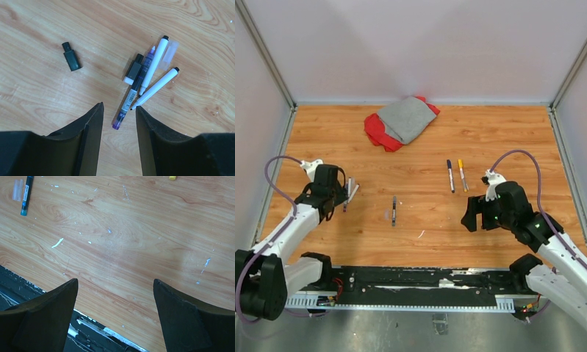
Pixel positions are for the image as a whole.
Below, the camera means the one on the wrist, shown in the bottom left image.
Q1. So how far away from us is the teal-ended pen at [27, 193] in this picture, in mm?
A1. ~282 millimetres

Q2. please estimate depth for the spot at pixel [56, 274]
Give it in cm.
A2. ~29.2 centimetres

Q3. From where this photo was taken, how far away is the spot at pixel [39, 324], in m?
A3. ~0.076 metres

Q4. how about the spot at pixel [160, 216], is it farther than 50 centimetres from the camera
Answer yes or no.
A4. No

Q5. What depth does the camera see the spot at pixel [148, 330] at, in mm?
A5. ~245 millimetres

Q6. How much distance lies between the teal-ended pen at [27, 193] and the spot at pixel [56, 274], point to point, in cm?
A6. ~17.3 centimetres

